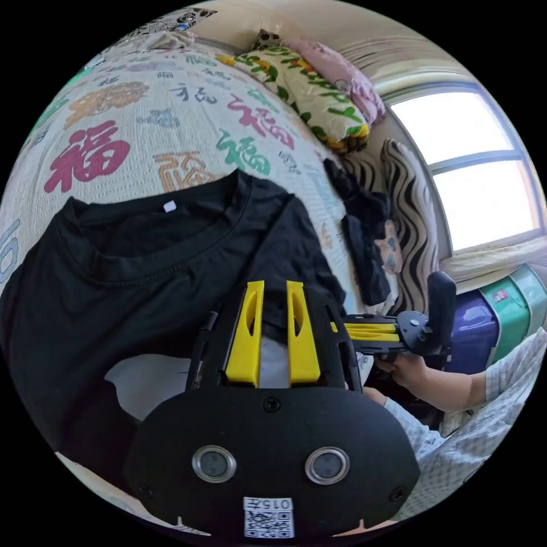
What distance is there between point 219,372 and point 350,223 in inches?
19.68

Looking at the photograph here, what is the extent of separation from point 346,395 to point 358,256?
0.47m

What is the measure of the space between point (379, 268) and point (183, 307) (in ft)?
1.73

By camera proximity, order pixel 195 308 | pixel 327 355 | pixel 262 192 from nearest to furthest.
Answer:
pixel 327 355
pixel 195 308
pixel 262 192

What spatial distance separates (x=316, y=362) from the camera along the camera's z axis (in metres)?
0.07

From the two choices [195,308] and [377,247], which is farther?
[377,247]

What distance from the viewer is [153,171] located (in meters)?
0.13

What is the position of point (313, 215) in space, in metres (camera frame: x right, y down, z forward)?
(0.086, -0.150, 0.349)

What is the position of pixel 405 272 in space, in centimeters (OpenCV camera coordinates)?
(61.2, -3.5, 61.5)

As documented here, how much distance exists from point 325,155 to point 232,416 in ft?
2.75

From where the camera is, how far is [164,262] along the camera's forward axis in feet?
0.46

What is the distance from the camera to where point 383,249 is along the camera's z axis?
1.852 feet

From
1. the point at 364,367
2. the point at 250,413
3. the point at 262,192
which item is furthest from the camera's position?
the point at 364,367

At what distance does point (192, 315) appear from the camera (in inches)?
5.90

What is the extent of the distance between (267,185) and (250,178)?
31 millimetres

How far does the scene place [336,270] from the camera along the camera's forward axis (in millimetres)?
378

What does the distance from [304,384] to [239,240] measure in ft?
0.58

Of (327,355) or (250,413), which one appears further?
(327,355)

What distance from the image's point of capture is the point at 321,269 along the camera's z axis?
0.30m

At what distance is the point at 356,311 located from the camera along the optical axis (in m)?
0.42

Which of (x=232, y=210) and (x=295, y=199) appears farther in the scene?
(x=295, y=199)

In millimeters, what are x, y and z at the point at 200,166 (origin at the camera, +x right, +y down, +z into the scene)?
(-107, -161, 179)

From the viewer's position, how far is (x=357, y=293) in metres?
0.45
